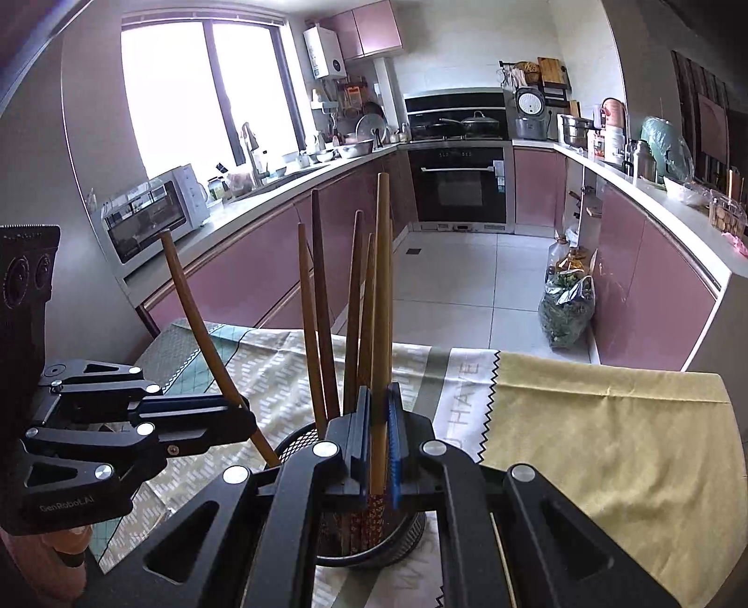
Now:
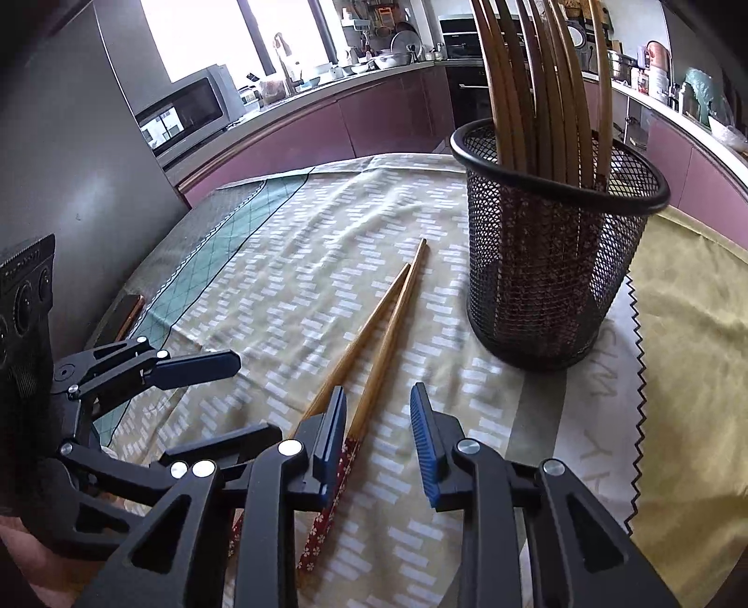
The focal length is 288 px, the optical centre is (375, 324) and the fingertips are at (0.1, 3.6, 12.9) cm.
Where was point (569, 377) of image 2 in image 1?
[381, 575]
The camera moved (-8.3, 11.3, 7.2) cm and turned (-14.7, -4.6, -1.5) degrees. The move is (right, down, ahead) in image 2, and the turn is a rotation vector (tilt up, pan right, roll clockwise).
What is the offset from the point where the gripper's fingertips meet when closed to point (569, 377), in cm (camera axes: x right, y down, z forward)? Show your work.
In image 1: (381, 575)
Lens distortion: too large to triangulate
Depth by eye ≈ 11.8 cm
Right of the camera ≈ 9.6 cm
Down from the camera ≈ 2.6 cm
Offset = (right, down, depth) − fingertips = (9.6, 2.6, 11.8) − (0.1, 3.6, 12.9) = (9.5, -1.0, -1.1) cm
Would the fingertips close on that exact spot? no
